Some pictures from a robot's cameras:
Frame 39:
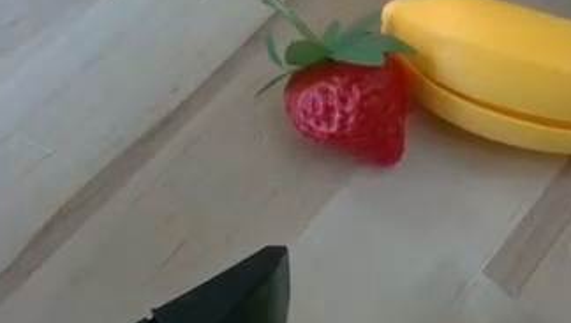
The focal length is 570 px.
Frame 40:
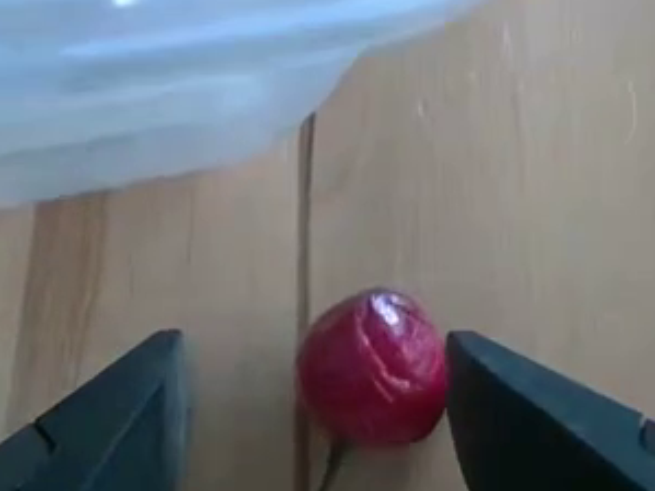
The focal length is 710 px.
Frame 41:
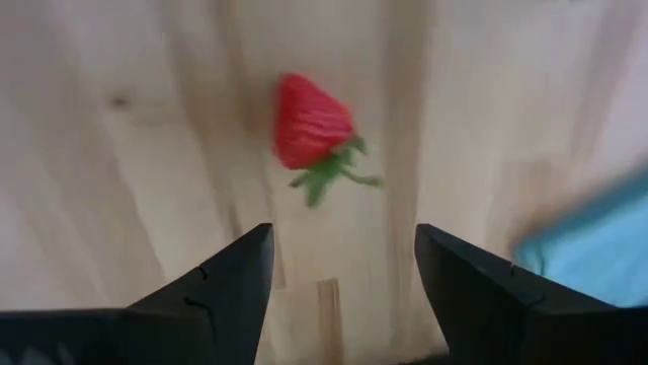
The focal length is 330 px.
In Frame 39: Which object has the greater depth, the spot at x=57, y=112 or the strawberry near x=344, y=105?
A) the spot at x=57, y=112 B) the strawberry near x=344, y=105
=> A
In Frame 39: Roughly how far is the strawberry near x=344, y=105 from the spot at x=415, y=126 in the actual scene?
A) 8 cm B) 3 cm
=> B
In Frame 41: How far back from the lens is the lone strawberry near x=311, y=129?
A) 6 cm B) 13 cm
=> B
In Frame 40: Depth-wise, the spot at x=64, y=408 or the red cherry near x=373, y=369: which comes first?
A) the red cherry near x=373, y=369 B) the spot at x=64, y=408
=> B
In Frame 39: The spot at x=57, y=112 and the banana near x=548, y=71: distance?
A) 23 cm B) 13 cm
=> B
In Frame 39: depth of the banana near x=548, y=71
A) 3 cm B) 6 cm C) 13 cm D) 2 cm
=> C
